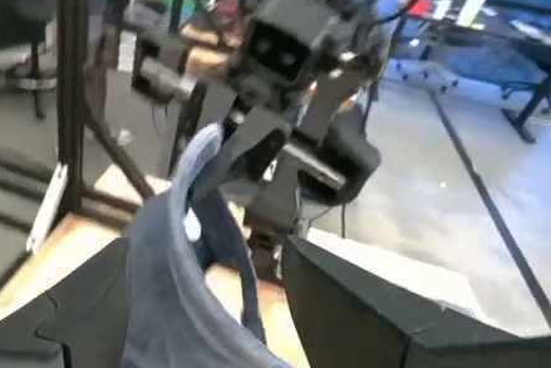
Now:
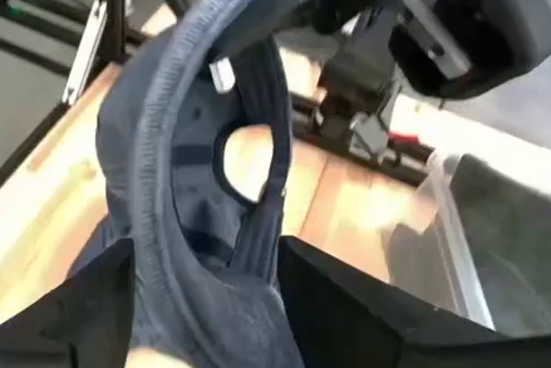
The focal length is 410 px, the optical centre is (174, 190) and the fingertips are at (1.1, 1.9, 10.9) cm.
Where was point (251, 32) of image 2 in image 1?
[202, 187]
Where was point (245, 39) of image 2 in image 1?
[199, 193]
